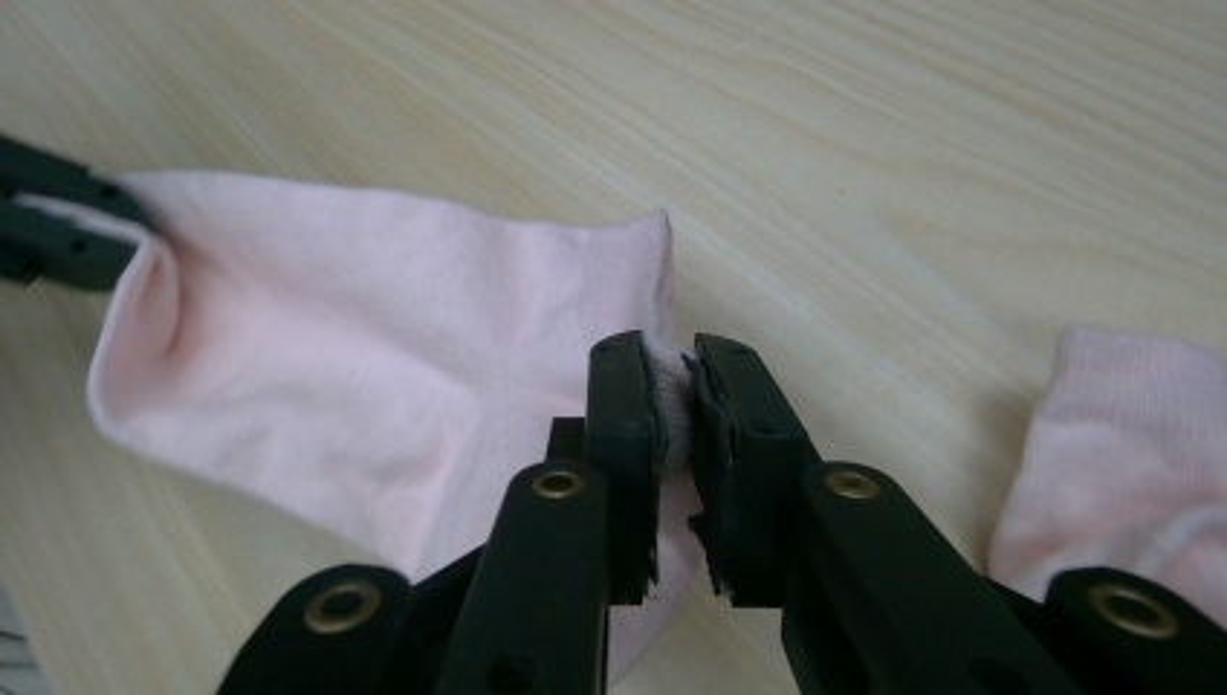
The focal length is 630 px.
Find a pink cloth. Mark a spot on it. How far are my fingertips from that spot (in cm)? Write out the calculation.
Where the fingertips would meet: pixel (661, 395), depth ≈ 11.2 cm
Pink cloth: pixel (340, 403), depth ≈ 14.3 cm
Forward = object depth - fingertip depth = 14.3 - 11.2 = 3.1 cm
Right of the fingertips ≈ -7.1 cm
Down from the fingertips ≈ 0.4 cm
Distance = √(forward² + right² + down²) = √(3.1² + (-7.1)² + 0.4²) = 7.8 cm
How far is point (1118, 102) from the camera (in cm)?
16.7
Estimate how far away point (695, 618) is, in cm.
14.0
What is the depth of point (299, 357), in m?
0.15
